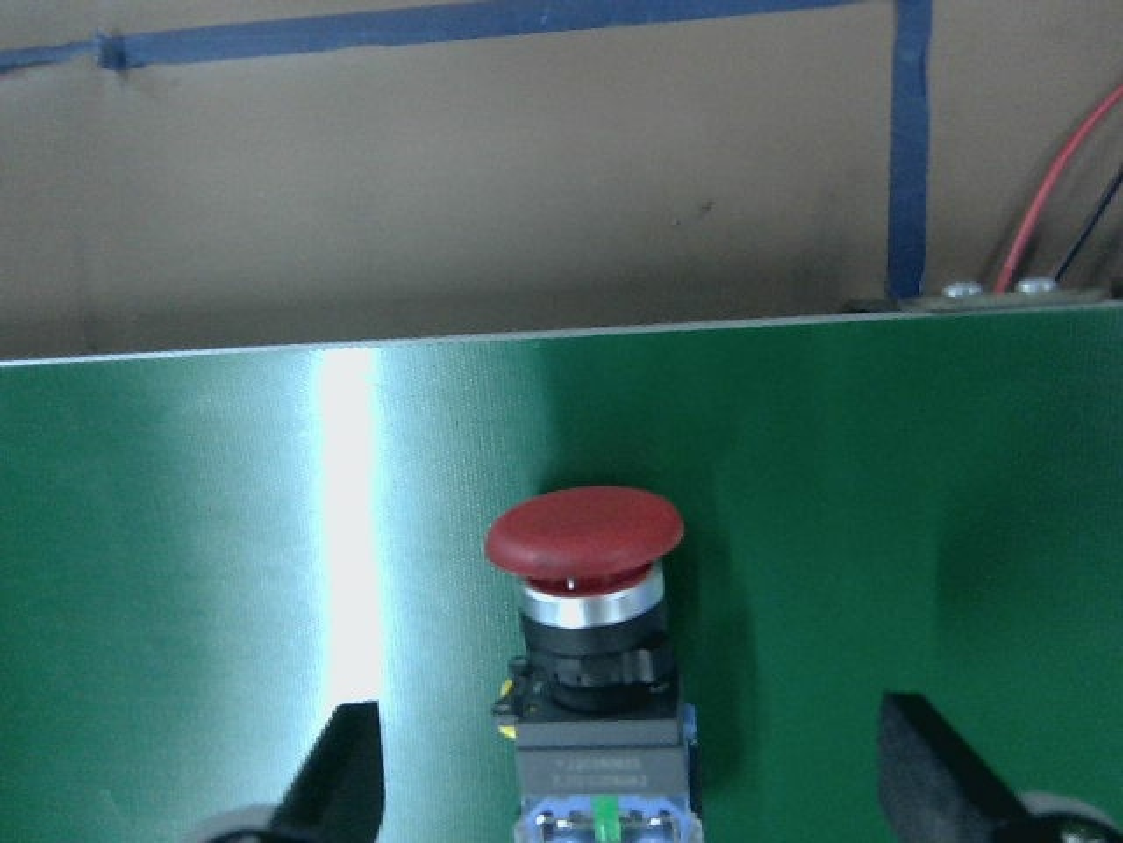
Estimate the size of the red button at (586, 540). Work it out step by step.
Real size ≈ 3.9 cm
Edges: (486, 540), (679, 540)
Size in pixels = 679 - 486 = 193 px
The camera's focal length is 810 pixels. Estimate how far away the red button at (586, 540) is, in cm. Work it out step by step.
Depth = focal length * real size / size in pixels = 810 * 3.9 / 193 = 16.4 cm
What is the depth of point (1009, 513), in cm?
16.8
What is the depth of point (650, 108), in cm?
23.1
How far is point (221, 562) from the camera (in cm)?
19.6
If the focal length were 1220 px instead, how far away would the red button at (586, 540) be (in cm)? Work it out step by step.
Depth = focal length * real size / size in pixels = 1220 * 3.9 / 193 = 24.7 cm
